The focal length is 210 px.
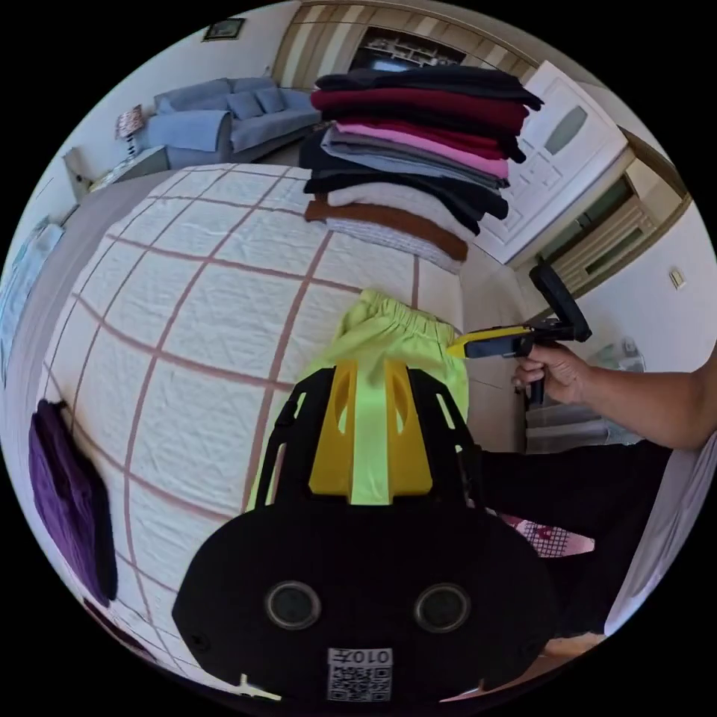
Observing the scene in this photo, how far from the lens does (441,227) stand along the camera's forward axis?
0.384 m

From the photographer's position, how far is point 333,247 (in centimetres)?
39.8

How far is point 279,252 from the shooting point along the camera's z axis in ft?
1.176

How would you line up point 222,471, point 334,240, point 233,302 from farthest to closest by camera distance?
point 334,240, point 233,302, point 222,471

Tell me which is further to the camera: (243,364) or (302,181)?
(302,181)

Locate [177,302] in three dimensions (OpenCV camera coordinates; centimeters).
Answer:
(-32.2, -11.2, 27.2)

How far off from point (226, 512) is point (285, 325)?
0.292 metres

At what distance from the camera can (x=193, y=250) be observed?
0.307 meters

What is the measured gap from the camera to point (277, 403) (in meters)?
0.277

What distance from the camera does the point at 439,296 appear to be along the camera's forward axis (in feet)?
1.429

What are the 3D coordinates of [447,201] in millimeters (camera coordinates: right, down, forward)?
(173, -332, 325)

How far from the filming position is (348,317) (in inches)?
13.21

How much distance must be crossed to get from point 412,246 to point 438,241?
61 mm

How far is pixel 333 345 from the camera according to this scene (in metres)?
0.303

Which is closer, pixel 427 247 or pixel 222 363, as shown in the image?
pixel 222 363

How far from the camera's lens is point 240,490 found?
0.739ft

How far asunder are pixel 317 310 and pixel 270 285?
9.7cm

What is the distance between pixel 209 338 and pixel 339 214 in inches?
13.92

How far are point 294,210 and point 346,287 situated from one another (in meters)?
0.265

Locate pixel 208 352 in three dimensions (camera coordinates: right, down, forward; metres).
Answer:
(-0.230, -0.020, 0.268)

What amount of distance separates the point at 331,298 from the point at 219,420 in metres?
0.264

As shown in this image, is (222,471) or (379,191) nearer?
(222,471)

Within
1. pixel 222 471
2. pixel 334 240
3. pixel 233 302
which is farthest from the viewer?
pixel 334 240
